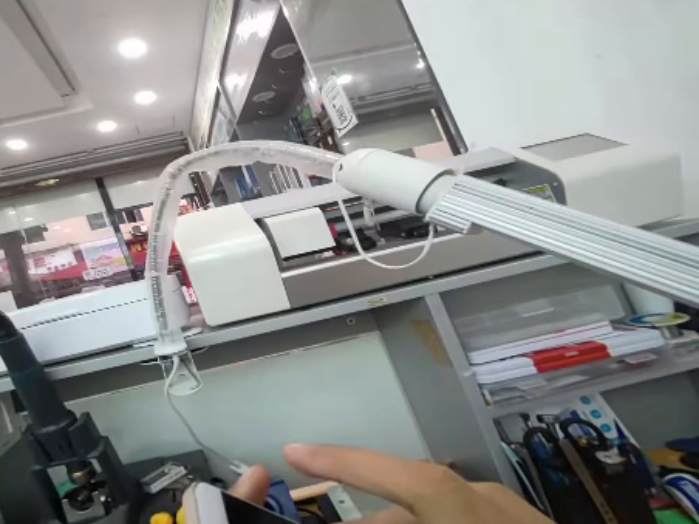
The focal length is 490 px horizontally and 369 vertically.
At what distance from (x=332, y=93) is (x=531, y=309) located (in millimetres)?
814

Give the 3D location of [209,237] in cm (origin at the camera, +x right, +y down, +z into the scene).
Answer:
(-13.7, -3.2, 47.9)

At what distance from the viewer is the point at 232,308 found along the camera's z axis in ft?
1.591

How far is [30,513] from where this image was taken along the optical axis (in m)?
0.509

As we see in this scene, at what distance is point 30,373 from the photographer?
1.325ft

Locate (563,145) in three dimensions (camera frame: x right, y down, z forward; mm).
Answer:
(230, -177, 646)

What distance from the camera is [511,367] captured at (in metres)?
0.585

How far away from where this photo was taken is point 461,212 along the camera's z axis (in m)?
0.271

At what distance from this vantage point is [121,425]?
0.615 meters

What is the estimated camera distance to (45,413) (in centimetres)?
41.6

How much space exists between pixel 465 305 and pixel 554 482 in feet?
0.736

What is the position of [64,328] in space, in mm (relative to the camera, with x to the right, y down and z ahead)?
(-273, 89, 435)

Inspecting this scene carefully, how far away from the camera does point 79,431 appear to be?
0.434 metres

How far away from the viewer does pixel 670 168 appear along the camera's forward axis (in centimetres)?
62.4
